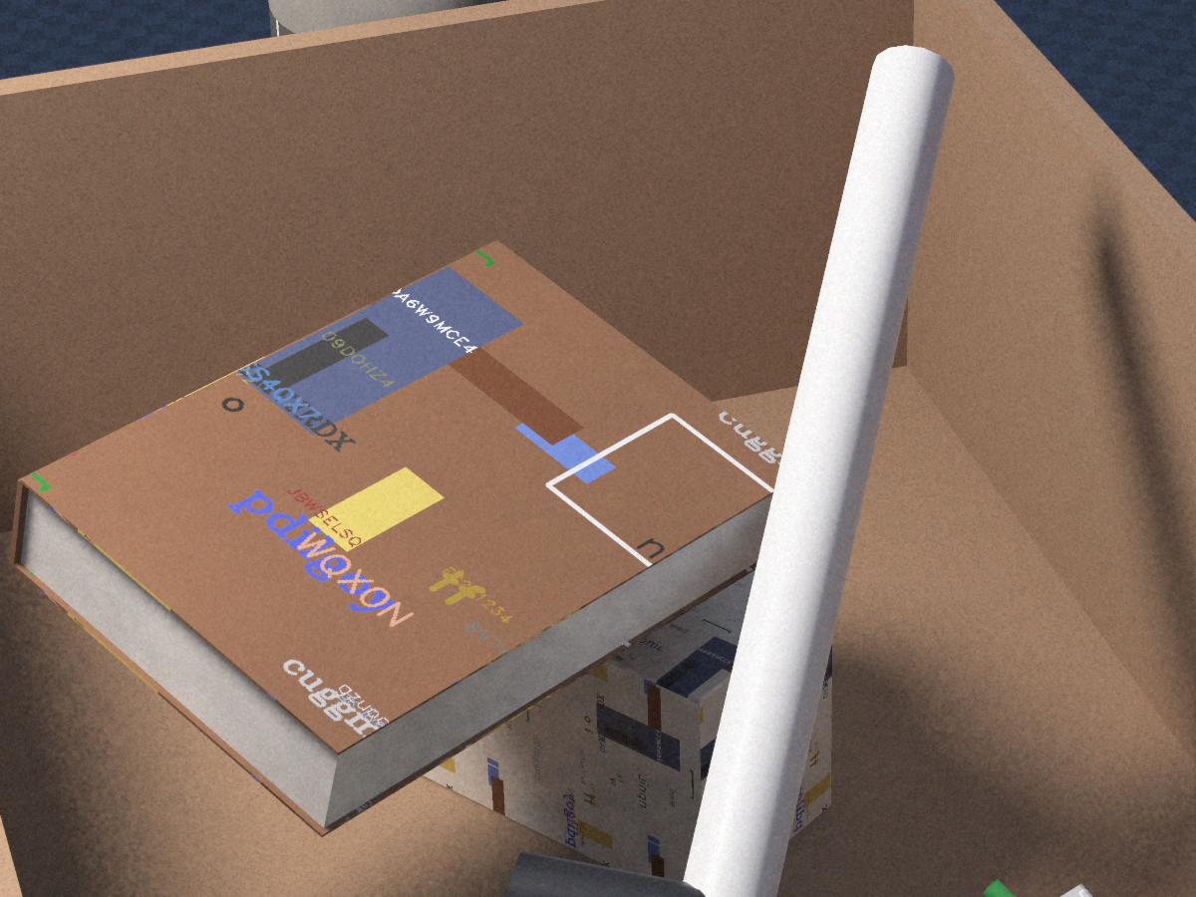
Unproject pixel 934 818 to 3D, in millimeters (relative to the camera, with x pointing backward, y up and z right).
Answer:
(-1161, -114, 104)

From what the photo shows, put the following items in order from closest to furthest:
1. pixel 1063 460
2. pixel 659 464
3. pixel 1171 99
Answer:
pixel 659 464, pixel 1063 460, pixel 1171 99

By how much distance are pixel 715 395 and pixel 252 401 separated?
0.347 meters

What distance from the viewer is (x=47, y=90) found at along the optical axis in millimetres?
1228

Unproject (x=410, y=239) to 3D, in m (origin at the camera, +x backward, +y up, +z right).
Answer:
(-1.297, 0.072, -0.065)

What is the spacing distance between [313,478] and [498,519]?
52mm

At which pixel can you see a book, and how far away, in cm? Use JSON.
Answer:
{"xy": [399, 529], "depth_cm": 102.2}

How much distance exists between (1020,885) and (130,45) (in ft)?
6.601

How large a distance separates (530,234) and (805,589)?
1.040ft

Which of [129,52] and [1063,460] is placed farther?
[129,52]

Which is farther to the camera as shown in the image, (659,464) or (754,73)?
(754,73)

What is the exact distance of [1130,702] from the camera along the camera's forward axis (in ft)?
3.967

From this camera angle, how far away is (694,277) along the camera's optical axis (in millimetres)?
1339

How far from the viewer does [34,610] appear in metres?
1.269

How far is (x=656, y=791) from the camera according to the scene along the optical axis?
111.4cm

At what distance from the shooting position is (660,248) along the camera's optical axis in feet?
4.360

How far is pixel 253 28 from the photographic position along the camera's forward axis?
3.047 metres

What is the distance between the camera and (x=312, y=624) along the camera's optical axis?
98.8cm
